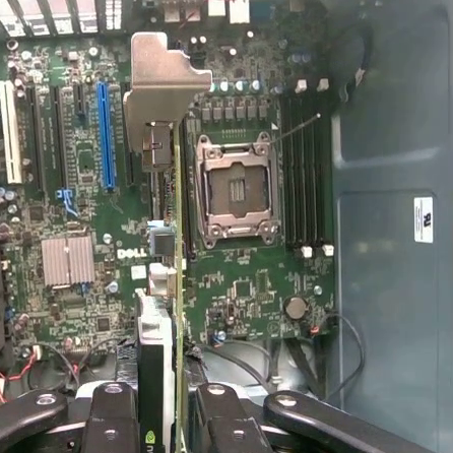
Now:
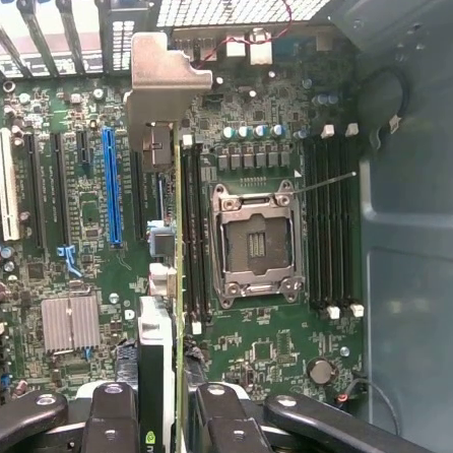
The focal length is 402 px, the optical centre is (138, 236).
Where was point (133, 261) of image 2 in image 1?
[125, 206]
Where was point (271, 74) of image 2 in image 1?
[250, 34]
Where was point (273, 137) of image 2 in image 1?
[252, 93]
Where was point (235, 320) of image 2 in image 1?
[217, 260]
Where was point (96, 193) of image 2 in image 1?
[92, 143]
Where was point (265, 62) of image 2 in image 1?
[243, 21]
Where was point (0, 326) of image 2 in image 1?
[4, 263]
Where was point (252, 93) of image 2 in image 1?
[232, 52]
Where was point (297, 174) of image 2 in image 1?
[274, 126]
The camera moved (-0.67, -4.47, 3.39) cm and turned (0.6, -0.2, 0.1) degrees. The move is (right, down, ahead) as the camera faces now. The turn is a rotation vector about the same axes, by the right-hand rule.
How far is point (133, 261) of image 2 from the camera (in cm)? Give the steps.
Match in image 1: (125, 206)
Lens distortion: small
With the camera's turn undone = (125, 206) rotated by (-0.6, 0.2, -0.1) degrees = (126, 210)
Shift in y = 210 - 261 = -51 px
Pixels from centre = 210 - 236 = -26 px
Depth = (focal length · move down - pixels from centre · move ahead) / shift = (402 · (-4.47) - (-26) · 3.39) / (-51) = (-1796.94 - (-88.14)) / (-51) = -1708.8 / (-51) = 33.5 cm
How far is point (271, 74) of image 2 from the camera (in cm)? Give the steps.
Match in image 1: (250, 34)
Lens distortion: small
With the camera's turn undone = (250, 34) rotated by (-0.6, 0.2, -0.1) degrees = (251, 39)
Shift in y = 39 - 74 = -35 px
Pixels from centre = 39 - 236 = -197 px
Depth = (focal length · move down - pixels from centre · move ahead) / shift = (402 · (-4.47) - (-197) · 3.39) / (-35) = (-1796.94 - (-667.83)) / (-35) = -1129.11 / (-35) = 32.3 cm
